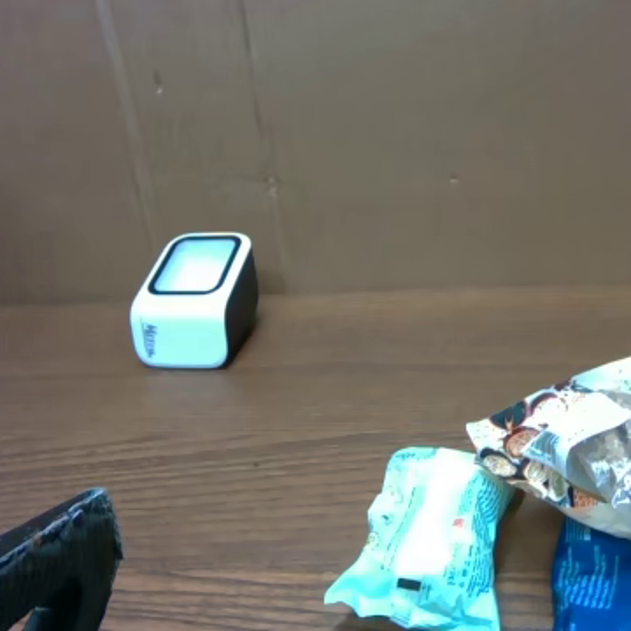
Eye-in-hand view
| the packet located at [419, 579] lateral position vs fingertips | 13mm to the right |
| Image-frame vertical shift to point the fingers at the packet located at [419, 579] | down |
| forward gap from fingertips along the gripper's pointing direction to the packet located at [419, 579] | 111mm |
